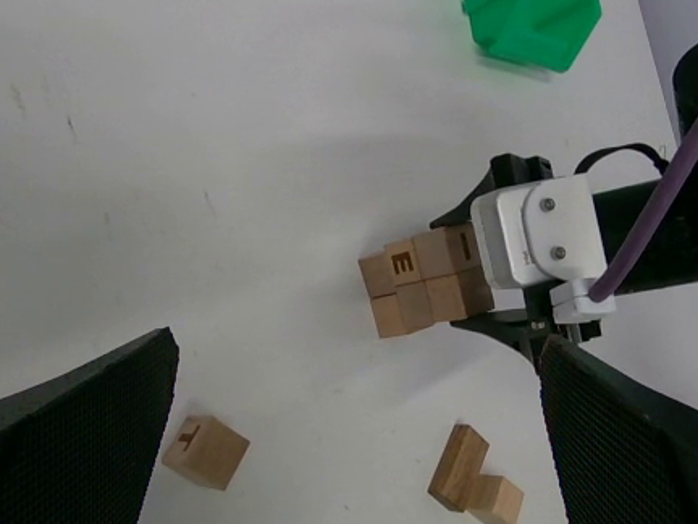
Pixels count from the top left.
Prompt: Straight-line distance, gripper fingertips to the tan wood block at [498, 498]?
[A] 10 in [B] 15 in
Response: [B] 15 in

